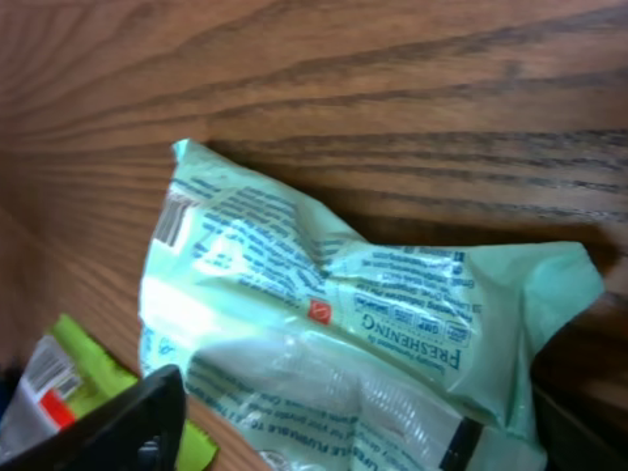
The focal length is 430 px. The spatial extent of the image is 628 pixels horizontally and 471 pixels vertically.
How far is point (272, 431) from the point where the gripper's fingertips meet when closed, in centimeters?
1.7

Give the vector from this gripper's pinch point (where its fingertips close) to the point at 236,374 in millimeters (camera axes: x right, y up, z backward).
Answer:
(-24, 3, -1)

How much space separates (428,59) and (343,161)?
0.034 metres

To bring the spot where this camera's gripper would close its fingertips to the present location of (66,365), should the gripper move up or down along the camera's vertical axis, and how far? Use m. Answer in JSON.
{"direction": "down", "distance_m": 0.033}

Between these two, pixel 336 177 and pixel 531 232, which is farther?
pixel 336 177

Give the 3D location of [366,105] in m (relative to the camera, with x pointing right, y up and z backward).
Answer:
(0.014, 0.034, -0.110)

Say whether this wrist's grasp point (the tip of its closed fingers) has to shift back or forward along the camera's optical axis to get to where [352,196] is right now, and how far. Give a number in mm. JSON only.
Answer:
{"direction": "forward", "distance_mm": 22}

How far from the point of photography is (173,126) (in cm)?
16.5

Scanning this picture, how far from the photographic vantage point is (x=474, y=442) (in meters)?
0.074

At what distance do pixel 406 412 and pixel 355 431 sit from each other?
13 mm

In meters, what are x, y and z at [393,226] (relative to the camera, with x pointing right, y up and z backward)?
(0.021, 0.002, -0.110)

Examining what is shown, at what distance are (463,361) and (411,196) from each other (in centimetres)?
4.4

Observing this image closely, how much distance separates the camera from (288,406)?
9.1 cm

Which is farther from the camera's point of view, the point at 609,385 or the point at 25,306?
the point at 25,306

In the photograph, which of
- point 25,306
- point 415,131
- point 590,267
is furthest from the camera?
point 25,306

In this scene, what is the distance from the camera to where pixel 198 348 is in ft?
0.333

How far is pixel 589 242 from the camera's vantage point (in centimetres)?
8.2

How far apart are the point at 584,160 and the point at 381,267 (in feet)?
0.150

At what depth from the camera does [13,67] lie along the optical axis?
25.4 centimetres

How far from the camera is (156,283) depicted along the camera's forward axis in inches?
4.39

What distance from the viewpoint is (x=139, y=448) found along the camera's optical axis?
7.8 cm

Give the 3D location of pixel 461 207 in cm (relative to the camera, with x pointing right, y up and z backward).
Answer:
(3.5, 0.7, -9.8)

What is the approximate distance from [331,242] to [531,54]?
5.8 centimetres

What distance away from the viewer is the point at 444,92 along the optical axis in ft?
0.317

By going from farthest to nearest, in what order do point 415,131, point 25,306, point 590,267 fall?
point 25,306 > point 415,131 > point 590,267
